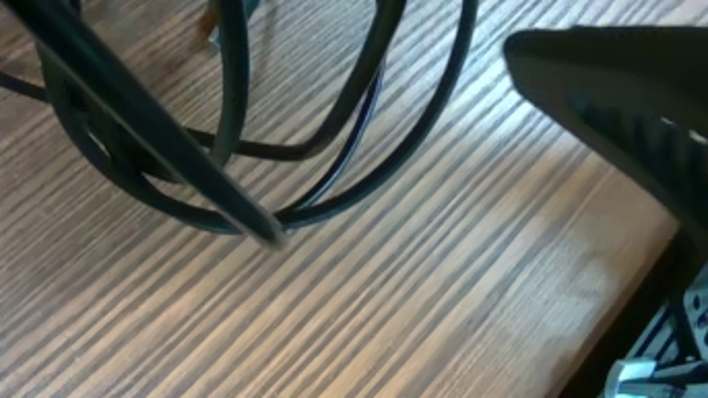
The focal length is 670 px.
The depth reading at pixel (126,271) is 21 centimeters.
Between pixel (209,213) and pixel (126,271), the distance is 3 centimeters.
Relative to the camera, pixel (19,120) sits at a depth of 18 centimeters.
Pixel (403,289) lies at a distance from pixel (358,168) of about 6 centimeters.
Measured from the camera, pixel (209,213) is 21 centimeters away.
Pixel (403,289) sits 27 centimeters from the camera.
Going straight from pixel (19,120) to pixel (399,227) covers 14 centimeters.
